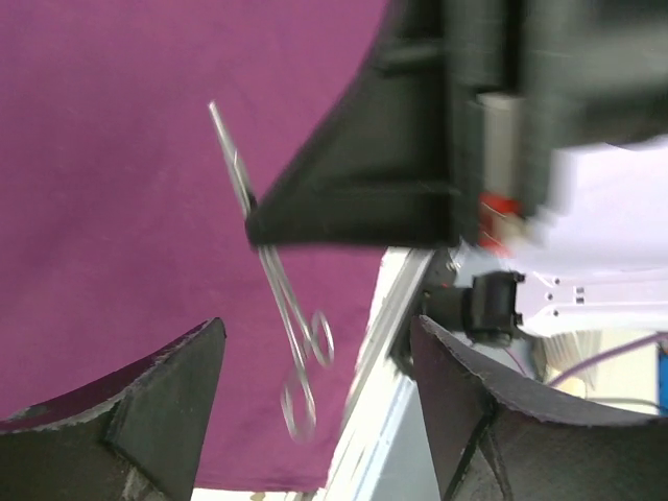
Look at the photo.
Q: The cloth near (123, 249), left or right of the fingertips, and how much? (in cm)
A: left by 13.7
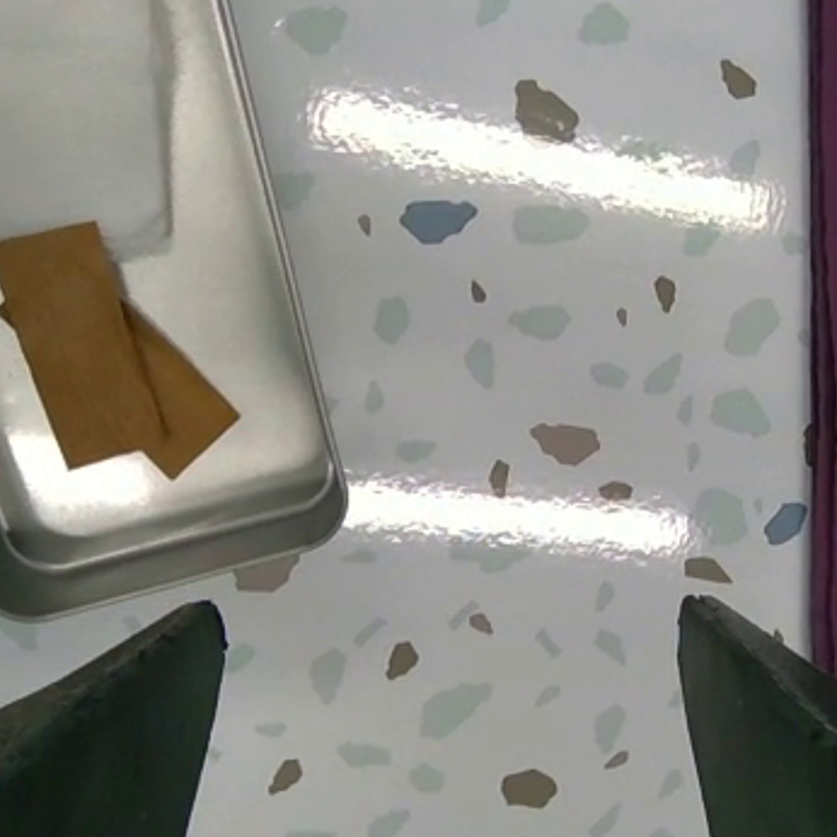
Q: The small steel tray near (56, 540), left or right of the fingertips, and how much? (in cm)
A: left by 10.6
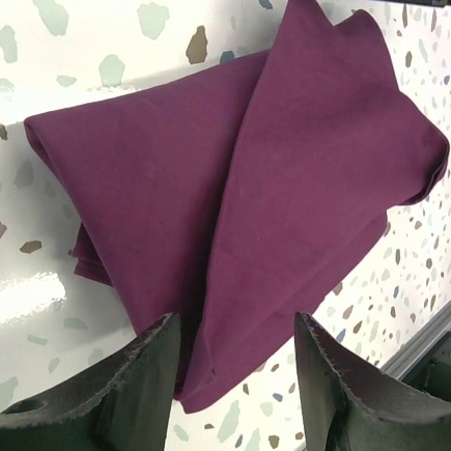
Q: The cloth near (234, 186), left or right of the fingertips, and how much? (in cm)
A: left by 0.6
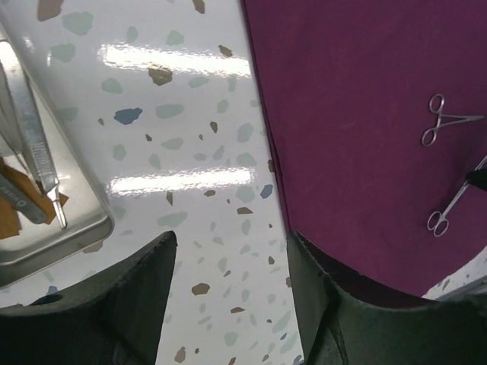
Q: The cloth near (351, 71), left or right of the fingertips, and how much? (in cm)
A: right by 11.3
